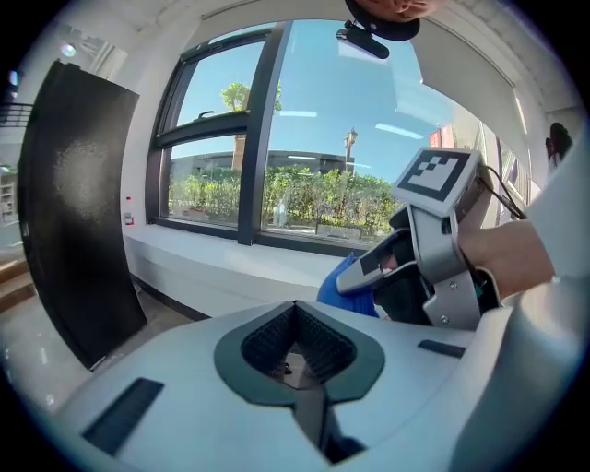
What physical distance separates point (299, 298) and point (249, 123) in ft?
2.646

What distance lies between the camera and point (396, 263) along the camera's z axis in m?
0.107

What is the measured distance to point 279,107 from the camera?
2.119 ft

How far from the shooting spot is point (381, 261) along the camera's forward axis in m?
0.117

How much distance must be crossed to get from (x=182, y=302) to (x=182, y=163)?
3.126ft

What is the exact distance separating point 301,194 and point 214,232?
55.5 centimetres

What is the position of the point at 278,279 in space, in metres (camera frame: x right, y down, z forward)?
(-0.048, 0.148, 0.428)

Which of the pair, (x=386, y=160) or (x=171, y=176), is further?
(x=171, y=176)

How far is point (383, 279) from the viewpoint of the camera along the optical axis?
4.39 inches

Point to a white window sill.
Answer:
(212, 267)

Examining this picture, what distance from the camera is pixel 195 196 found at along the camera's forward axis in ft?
2.767

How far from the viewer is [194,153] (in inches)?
30.62

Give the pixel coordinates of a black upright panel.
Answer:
(83,203)

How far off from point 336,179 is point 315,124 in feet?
1.079

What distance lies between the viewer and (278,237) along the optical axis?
2.382ft

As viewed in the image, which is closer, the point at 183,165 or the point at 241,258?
the point at 241,258

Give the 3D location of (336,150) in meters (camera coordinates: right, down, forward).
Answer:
(0.224, -0.440, 0.662)

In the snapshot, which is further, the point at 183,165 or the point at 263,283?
the point at 183,165

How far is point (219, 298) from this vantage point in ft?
1.620
